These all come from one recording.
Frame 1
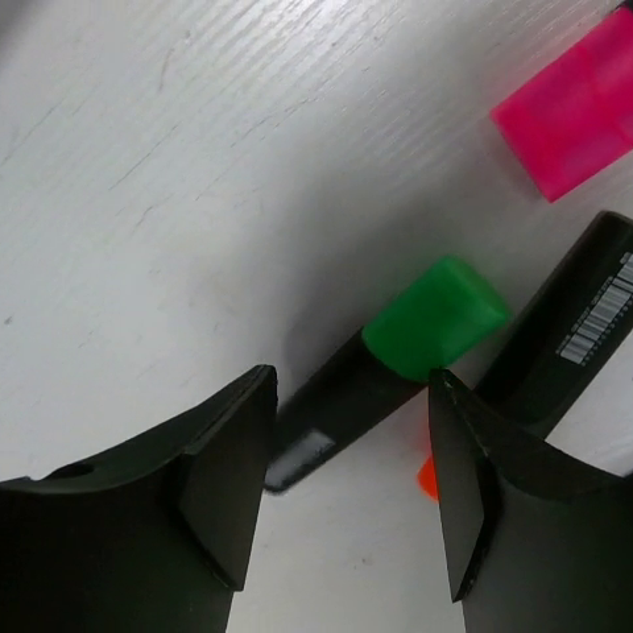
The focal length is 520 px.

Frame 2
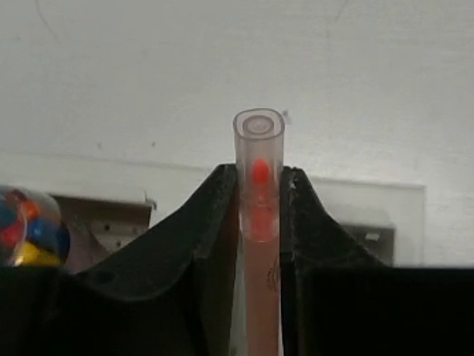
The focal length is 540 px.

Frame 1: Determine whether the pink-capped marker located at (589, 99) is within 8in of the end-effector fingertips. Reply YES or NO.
YES
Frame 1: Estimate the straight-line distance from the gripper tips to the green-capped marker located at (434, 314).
Close to 1.2in.
